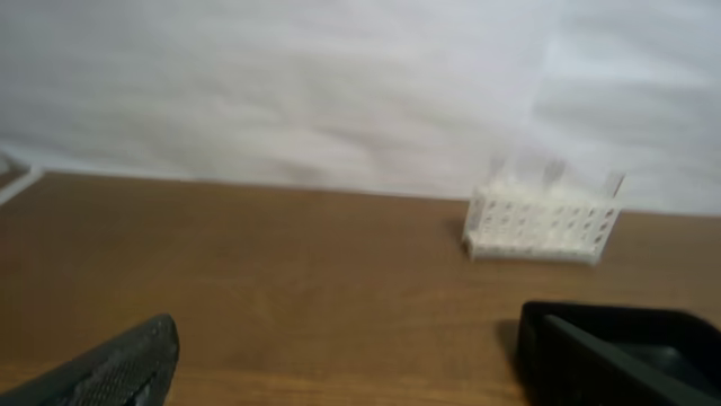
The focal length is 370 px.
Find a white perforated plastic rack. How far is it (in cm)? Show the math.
Position in the image: (530, 223)
Opposite edges: (540, 258), (543, 189)
Apparent span = √((543 - 540)² + (258 - 189)²) = 69 px
True span ≈ 9.3 cm
Distance from the camera = focal length × true span / apparent span = 370 × 9.3 / 69 = 49.9 cm
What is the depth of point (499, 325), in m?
0.38
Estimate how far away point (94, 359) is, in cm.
7.1
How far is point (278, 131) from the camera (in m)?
0.60
